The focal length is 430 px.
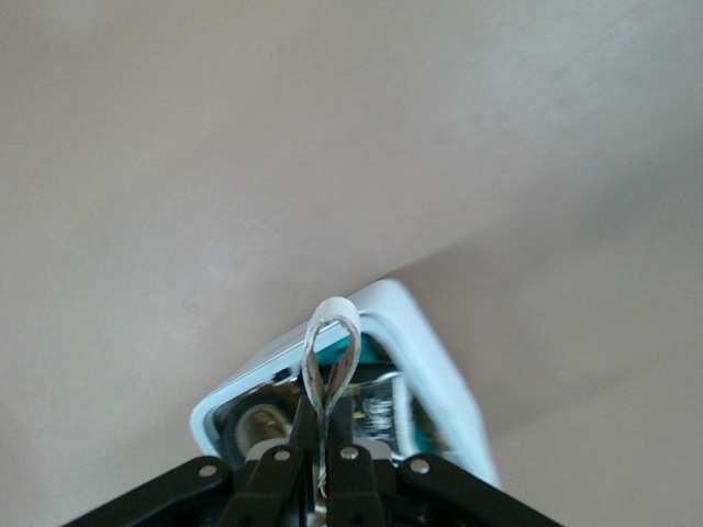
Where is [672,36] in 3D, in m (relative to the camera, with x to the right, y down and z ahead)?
(0.210, -0.151, 0.278)

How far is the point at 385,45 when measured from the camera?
31.0 cm

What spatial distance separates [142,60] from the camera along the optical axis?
0.345 m

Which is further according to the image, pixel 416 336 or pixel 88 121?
pixel 88 121

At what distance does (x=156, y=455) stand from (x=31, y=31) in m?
0.397

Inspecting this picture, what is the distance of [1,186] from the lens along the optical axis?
1.280 feet

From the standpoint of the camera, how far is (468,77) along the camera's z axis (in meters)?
0.304

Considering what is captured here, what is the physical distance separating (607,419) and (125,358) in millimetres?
424

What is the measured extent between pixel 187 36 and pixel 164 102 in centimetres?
5.5

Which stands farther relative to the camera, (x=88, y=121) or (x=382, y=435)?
(x=88, y=121)

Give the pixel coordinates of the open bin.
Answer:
(434,363)

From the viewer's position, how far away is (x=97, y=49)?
13.76 inches

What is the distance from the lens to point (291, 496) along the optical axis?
101 millimetres

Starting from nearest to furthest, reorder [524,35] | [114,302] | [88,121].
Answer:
[524,35], [88,121], [114,302]

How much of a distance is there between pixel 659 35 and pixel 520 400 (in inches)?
10.91

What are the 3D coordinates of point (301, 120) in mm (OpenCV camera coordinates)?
(-41, -113, 331)

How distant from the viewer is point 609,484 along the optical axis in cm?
34.1

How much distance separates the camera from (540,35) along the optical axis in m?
0.292
